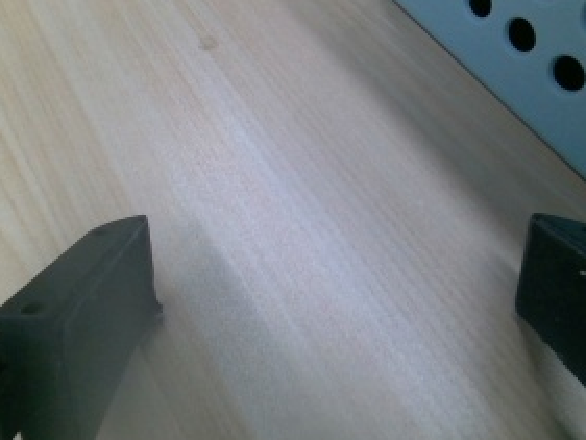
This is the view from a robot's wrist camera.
The 3D distance between the spot at (176,245) and the spot at (245,278) comes to 1.9 cm.
The depth of the spot at (144,140) is 12.4 cm.
In this photo, of the spot at (576,345) and the spot at (178,88), the more distant one is the spot at (178,88).
In the real scene, the spot at (55,121) and the spot at (576,345) are separated by 13.5 cm, point to point.
Relative to the camera, the spot at (176,245) sits at a depth of 10.9 cm.
